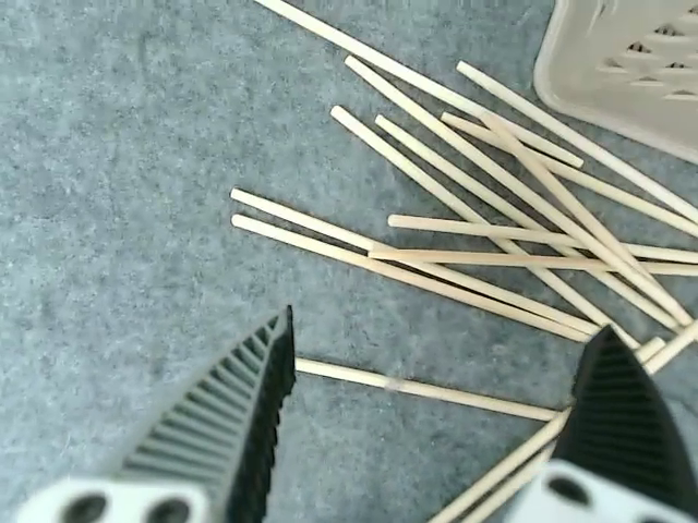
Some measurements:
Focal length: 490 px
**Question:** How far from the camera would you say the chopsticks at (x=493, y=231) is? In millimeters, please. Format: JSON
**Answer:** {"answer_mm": 218}

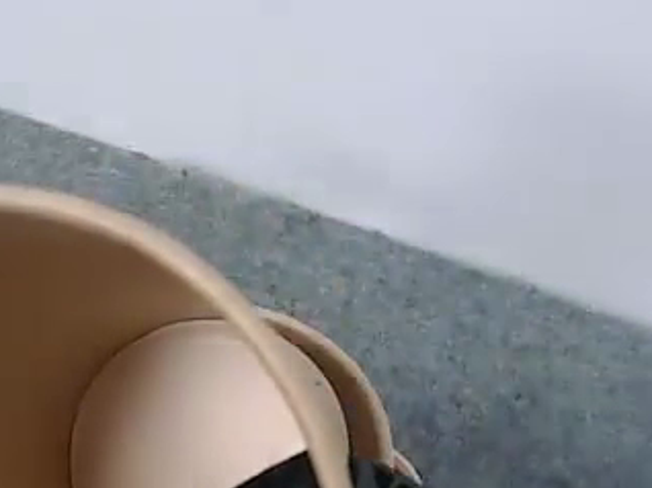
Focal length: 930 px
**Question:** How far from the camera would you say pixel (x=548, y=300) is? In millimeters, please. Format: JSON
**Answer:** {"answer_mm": 428}

